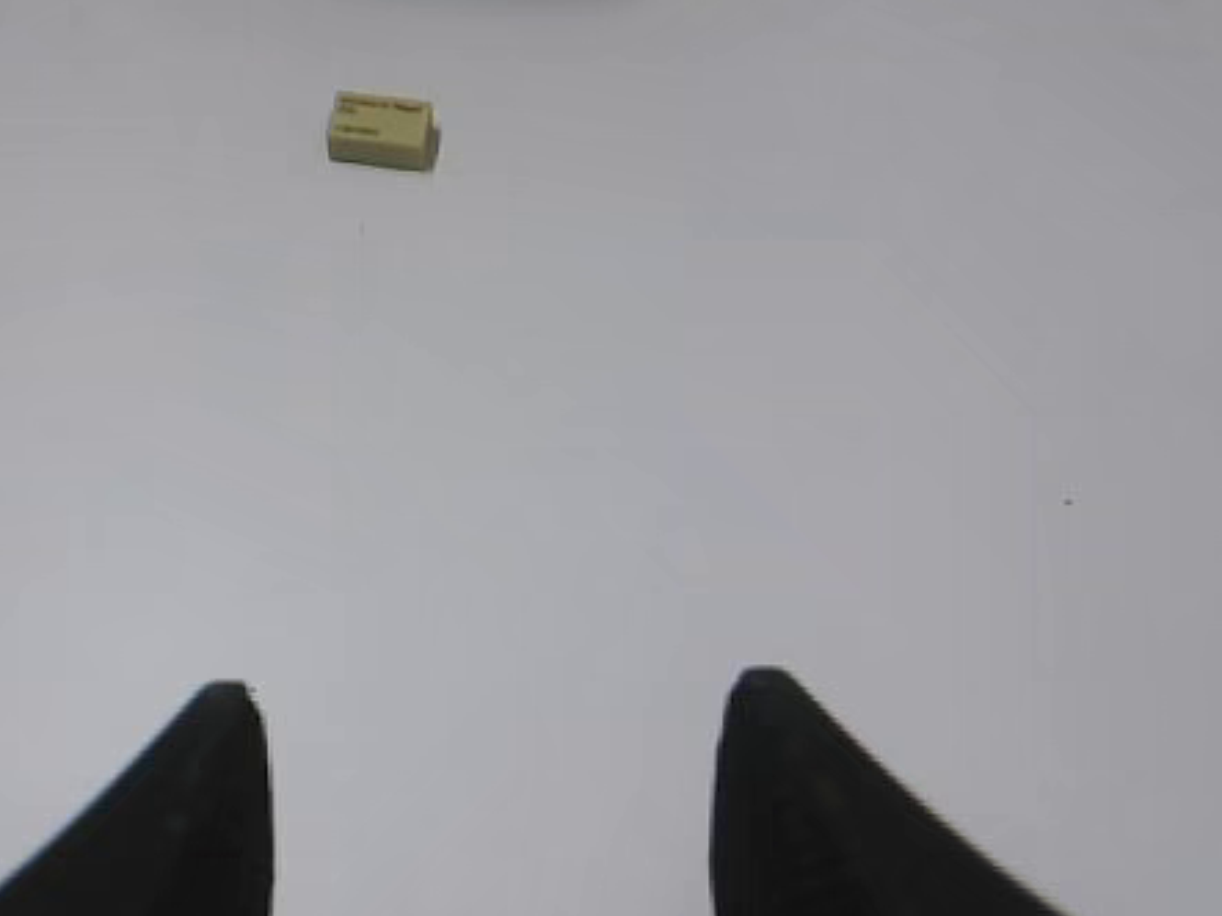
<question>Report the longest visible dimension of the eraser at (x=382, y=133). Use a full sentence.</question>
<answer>The object referred to as the eraser at (x=382, y=133) is roughly 1.3 inches long.</answer>
